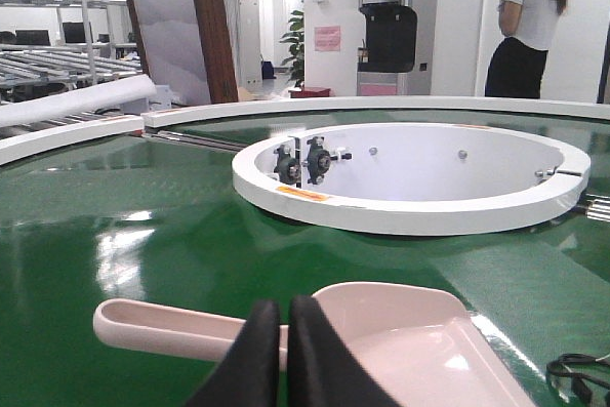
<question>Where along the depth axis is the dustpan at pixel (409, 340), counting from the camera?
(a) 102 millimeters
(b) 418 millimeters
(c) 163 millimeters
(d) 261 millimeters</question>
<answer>(b) 418 millimeters</answer>
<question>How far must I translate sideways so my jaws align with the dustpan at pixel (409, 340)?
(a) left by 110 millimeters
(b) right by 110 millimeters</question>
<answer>(b) right by 110 millimeters</answer>
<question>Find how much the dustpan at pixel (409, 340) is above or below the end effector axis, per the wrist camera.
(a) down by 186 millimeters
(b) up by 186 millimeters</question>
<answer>(a) down by 186 millimeters</answer>
